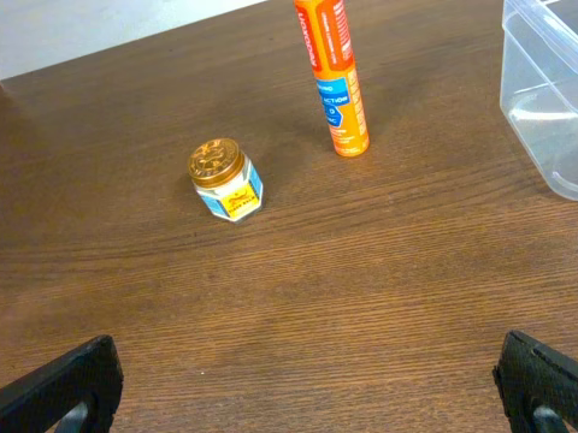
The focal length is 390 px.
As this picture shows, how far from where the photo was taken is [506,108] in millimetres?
274

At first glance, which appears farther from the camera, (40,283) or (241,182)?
(40,283)

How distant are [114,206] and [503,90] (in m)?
0.33

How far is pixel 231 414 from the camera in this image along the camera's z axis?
0.21m

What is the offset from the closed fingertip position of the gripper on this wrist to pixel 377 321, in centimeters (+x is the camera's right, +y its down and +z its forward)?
(4.5, 2.5, 12.2)

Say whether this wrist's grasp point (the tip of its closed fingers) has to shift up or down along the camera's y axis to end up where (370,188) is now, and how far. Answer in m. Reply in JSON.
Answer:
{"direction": "up", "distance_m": 0.054}

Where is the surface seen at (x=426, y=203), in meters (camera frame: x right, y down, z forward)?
(0.092, -0.008, 0.255)

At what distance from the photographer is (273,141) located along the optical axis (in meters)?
0.34

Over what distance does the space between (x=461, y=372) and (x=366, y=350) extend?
0.05 m

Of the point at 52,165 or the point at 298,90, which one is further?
the point at 52,165

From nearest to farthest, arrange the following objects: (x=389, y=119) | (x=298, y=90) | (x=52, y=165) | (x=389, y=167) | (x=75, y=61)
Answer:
(x=389, y=167) < (x=389, y=119) < (x=298, y=90) < (x=52, y=165) < (x=75, y=61)

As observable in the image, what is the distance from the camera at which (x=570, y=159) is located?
0.21 m

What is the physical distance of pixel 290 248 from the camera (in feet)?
0.88

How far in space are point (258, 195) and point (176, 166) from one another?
11.3cm

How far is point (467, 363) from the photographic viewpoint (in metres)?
0.19

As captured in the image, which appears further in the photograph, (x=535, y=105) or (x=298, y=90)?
(x=298, y=90)

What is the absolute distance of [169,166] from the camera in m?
0.37

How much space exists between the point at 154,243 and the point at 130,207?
0.189 feet

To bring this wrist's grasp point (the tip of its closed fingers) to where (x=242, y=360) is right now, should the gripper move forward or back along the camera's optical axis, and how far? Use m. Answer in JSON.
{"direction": "forward", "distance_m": 0.133}

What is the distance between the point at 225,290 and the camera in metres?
0.26

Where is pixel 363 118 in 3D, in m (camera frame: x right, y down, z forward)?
(0.055, -0.072, 0.285)

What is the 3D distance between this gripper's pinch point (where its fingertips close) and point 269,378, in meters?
0.13

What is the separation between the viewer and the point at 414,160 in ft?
0.92

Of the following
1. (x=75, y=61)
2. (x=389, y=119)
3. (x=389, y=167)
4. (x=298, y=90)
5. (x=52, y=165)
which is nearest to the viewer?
(x=389, y=167)

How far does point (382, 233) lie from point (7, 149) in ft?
1.56

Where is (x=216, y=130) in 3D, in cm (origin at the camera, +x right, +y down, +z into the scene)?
(-7.0, -8.3, 38.2)

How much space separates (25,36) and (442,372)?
72.0 cm
